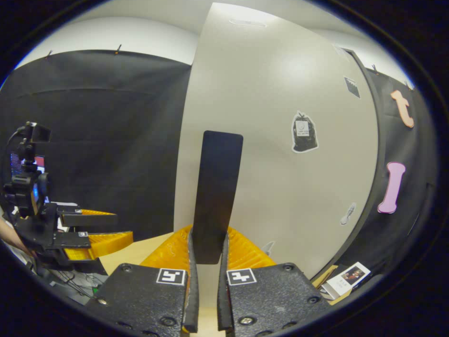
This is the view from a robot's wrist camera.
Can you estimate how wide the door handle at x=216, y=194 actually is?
2.9 cm.
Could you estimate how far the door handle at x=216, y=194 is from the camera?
11.6 cm.
